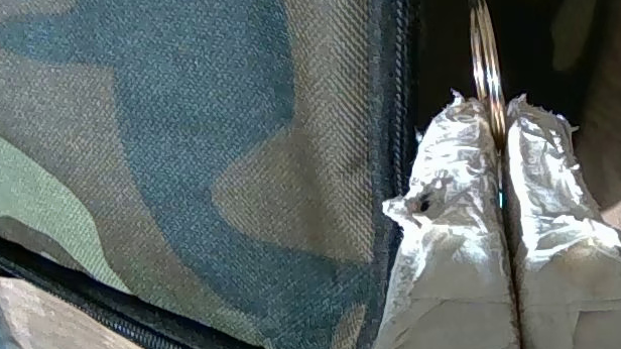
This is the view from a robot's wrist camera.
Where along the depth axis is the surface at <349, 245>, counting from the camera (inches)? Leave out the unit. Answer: 6.1
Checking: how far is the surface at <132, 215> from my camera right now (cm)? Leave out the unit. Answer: 19.4
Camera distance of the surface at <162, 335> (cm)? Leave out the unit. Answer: 21.7
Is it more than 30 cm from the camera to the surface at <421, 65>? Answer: No.
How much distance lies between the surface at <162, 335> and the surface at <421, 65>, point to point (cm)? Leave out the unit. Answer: 13.0
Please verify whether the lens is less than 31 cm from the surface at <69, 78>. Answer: Yes.
